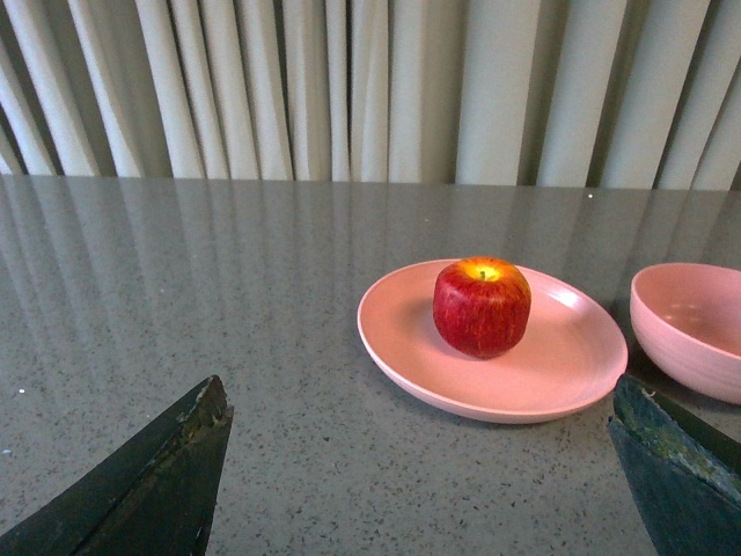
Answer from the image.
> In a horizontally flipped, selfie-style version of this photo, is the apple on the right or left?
left
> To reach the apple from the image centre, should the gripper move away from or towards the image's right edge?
towards
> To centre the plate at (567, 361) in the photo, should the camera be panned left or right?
right
